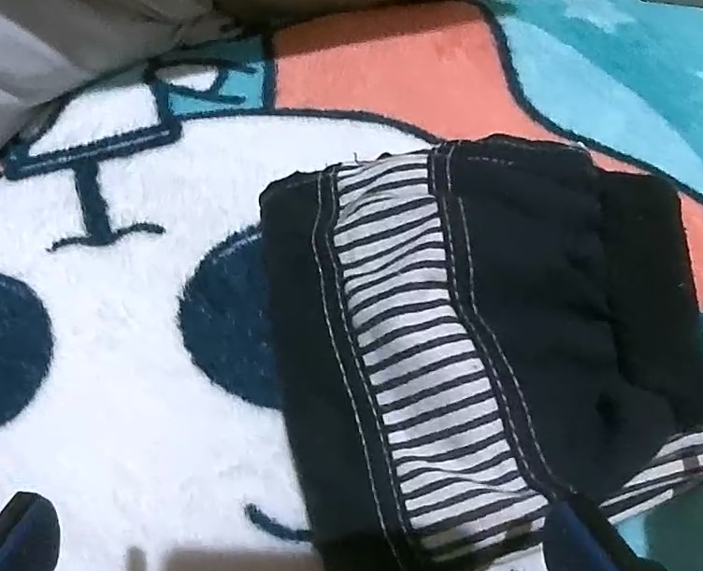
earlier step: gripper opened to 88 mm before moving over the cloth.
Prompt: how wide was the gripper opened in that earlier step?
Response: it was opened to 88 mm.

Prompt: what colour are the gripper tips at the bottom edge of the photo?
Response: they're dark blue and black.

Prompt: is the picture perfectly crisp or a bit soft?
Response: it's a bit soft, with fine details looking slightly smeared.

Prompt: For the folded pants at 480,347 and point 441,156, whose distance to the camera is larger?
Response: Point 441,156.

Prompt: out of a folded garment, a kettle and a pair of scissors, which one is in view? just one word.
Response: garment

